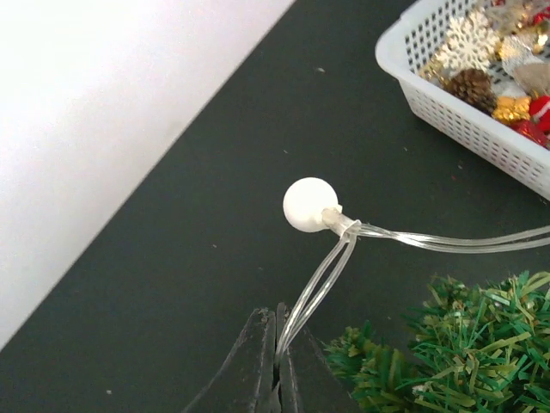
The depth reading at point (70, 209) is 18 in.
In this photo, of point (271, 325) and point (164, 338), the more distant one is point (164, 338).
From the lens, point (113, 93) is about 17 in away.
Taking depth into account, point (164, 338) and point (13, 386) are 9 in apart.
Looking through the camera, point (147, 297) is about 17 in away.
